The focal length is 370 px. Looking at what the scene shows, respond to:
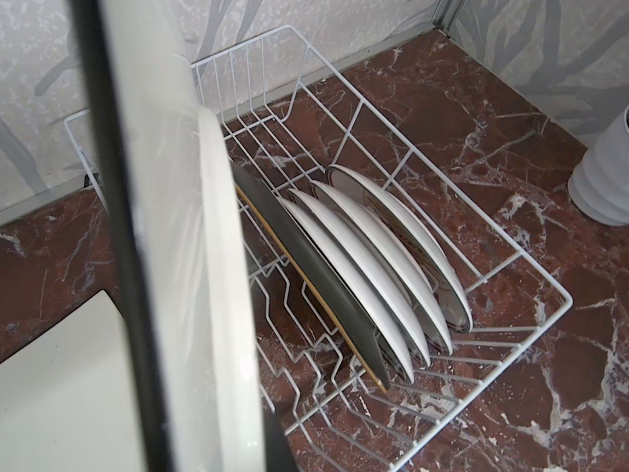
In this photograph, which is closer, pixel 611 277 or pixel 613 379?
pixel 613 379

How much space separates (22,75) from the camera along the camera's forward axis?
1.150 ft

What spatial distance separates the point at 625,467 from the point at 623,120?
14.26 inches

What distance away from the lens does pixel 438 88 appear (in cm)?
68.5

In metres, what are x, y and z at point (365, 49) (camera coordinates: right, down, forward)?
(0.089, -0.333, 0.728)

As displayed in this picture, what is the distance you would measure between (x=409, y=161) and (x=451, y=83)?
19.6 cm

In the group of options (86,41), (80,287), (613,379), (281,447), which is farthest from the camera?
(613,379)

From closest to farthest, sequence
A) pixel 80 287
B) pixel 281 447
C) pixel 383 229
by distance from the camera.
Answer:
pixel 281 447 → pixel 383 229 → pixel 80 287

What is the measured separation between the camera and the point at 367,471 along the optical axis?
0.40 meters

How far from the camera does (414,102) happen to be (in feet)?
2.17

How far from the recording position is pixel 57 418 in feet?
1.09

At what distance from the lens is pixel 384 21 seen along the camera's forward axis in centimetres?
72.4

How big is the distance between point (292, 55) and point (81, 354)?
529mm

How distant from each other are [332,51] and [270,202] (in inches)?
20.11

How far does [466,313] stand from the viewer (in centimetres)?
34.4

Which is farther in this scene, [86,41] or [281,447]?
[281,447]

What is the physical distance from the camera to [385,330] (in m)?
0.28

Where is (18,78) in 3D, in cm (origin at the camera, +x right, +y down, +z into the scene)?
(-33.1, -16.7, 35.0)

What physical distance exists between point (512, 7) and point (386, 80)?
0.26 m

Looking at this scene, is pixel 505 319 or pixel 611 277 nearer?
pixel 505 319

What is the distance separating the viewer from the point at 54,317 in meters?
0.39

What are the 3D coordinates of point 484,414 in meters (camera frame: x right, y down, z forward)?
(0.175, 0.179, 0.451)

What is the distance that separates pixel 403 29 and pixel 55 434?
2.774 ft
